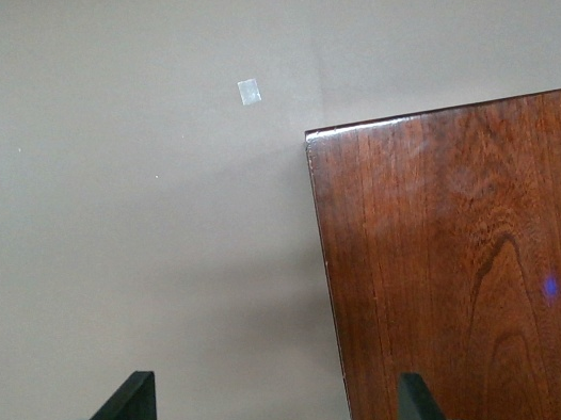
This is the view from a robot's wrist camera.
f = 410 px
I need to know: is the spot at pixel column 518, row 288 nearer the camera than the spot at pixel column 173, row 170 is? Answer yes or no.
yes
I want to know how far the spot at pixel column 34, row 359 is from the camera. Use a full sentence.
Relative to the camera, the spot at pixel column 34, row 359 sits at a depth of 599 millimetres.
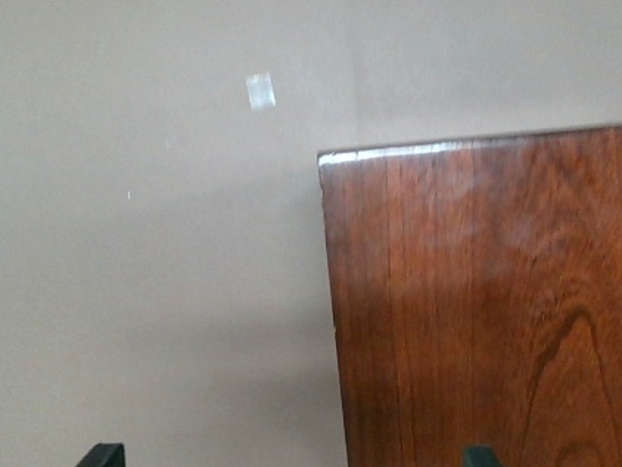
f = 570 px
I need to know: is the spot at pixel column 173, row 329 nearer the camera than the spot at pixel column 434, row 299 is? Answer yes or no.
no
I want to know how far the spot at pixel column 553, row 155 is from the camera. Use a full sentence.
Relative to the camera, the spot at pixel column 553, row 155 sits at a depth of 349 millimetres.
